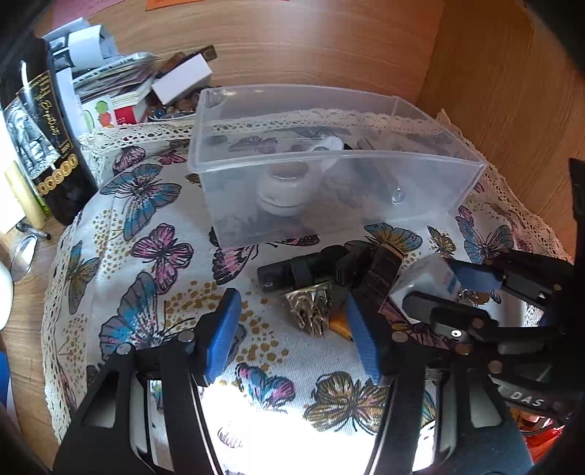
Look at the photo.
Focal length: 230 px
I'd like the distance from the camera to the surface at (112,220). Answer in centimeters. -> 15.0 centimeters
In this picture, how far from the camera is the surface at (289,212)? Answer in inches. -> 5.6 inches
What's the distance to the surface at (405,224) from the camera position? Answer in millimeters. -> 185 millimeters
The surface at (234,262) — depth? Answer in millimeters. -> 147 millimeters
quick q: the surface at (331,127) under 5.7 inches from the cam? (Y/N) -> N
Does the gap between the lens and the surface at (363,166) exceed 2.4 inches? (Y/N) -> Y
